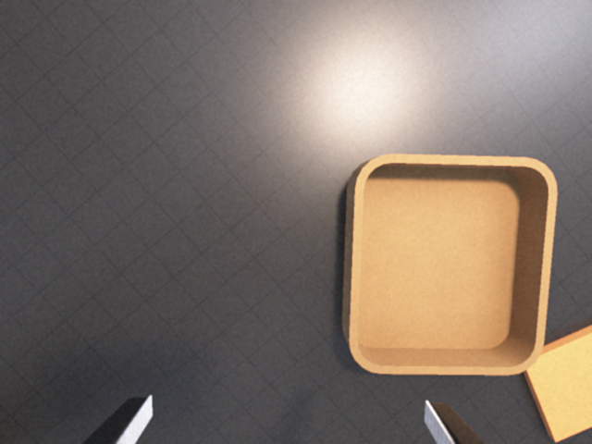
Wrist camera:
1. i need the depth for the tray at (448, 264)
24.3 centimetres.
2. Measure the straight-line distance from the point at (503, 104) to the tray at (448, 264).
Around 11.3 centimetres.
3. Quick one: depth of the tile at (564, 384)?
Estimated at 24.9 centimetres.
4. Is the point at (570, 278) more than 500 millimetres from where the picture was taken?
No
